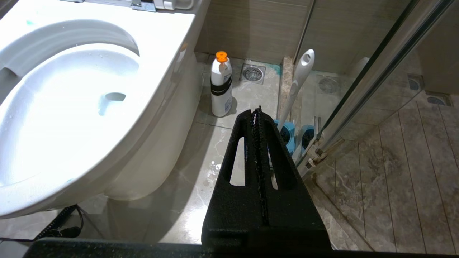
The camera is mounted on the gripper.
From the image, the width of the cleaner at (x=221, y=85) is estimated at 68 millimeters.
